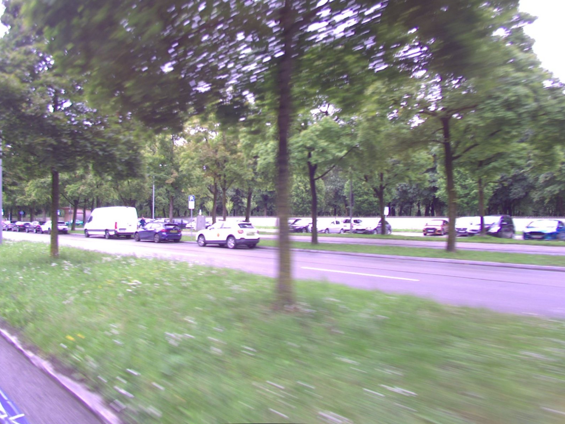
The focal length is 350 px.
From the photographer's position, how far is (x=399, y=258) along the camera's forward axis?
1530cm

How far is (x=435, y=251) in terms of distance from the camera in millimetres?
15941

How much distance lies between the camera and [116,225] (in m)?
27.7

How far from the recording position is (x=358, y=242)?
857 inches

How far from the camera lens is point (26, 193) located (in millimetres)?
44951

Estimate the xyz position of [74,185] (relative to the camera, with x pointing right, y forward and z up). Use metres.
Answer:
(-23.53, 38.84, 2.94)

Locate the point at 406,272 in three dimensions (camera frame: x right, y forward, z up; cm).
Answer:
(358, 1037, -171)

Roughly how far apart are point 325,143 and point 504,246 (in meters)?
10.4

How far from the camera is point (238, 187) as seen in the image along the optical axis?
29.9m

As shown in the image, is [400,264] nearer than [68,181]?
Yes

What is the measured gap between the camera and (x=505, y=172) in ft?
74.2

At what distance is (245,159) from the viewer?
2093cm

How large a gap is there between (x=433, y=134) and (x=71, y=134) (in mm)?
13701

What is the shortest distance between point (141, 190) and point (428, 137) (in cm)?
2631

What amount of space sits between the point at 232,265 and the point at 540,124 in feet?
39.2

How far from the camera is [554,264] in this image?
12.5 metres

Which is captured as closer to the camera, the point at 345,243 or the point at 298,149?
the point at 298,149

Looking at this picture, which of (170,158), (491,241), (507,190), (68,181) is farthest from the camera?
(507,190)

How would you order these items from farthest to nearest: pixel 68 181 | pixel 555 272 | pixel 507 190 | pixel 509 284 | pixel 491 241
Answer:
pixel 507 190 → pixel 68 181 → pixel 491 241 → pixel 555 272 → pixel 509 284

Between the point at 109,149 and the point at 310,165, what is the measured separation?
12696 millimetres

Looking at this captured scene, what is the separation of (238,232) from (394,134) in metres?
9.07

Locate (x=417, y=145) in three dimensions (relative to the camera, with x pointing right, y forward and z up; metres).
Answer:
(5.98, 15.86, 2.87)
